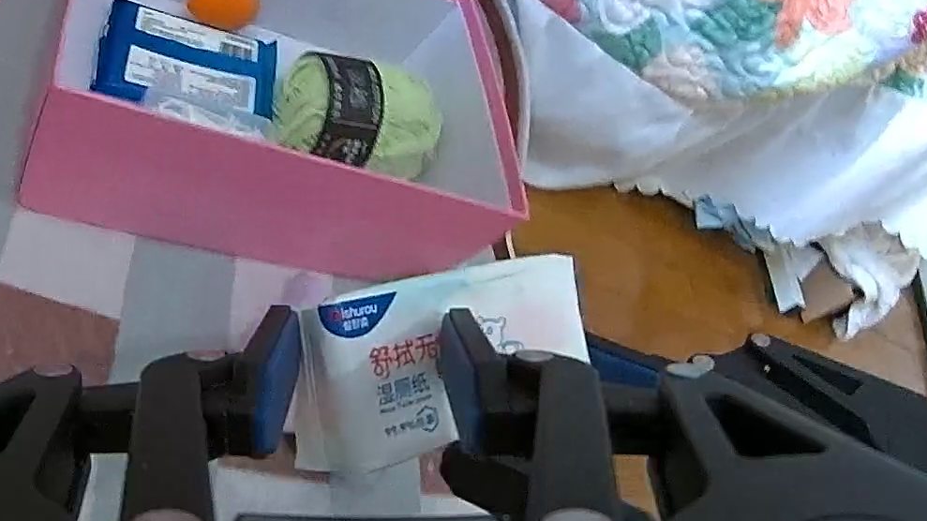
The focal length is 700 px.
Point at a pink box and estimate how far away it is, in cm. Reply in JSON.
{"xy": [123, 165], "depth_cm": 32.3}
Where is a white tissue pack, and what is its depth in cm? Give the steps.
Location: (372, 406)
Opposite edges: (417, 278), (451, 441)
Size in the image = √((451 - 417)² + (441 - 278)²) = 167 px
Actual size ≈ 3.7 cm
Depth = focal length × actual size / size in the image = 700 × 3.7 / 167 = 15.5 cm
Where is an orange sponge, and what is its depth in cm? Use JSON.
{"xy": [227, 0], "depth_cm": 46.1}
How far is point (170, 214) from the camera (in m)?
0.365
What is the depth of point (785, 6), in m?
0.464
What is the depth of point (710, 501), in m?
0.062
